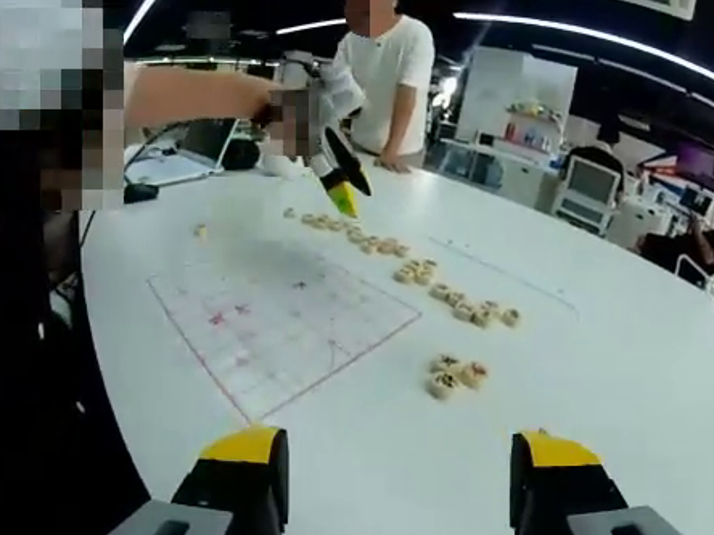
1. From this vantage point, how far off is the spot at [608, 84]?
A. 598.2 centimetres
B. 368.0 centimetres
B
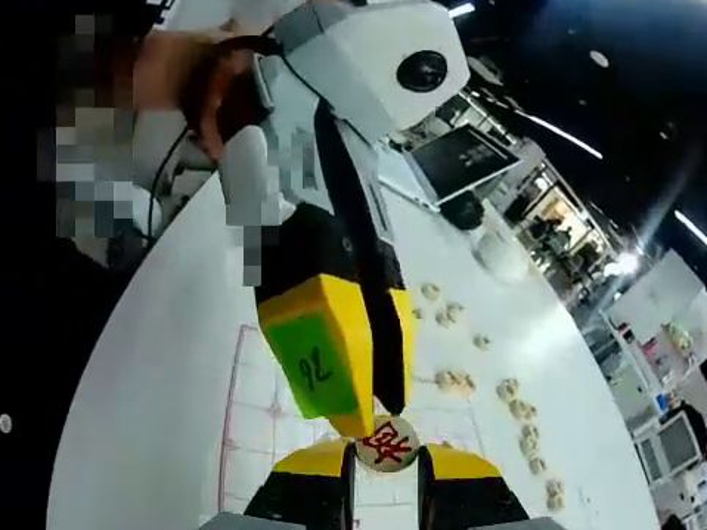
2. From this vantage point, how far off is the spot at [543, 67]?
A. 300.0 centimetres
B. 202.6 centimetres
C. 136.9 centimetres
A
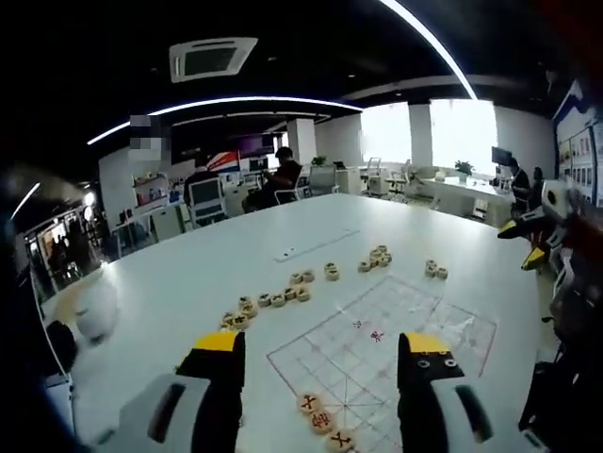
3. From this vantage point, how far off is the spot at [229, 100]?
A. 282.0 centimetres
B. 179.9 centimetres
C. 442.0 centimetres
A
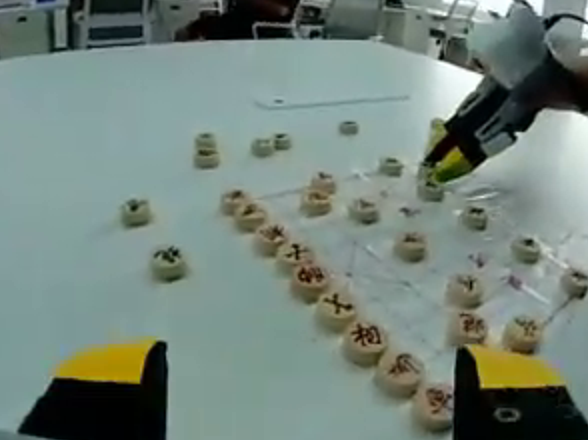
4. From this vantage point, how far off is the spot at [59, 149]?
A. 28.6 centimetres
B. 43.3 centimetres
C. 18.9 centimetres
B
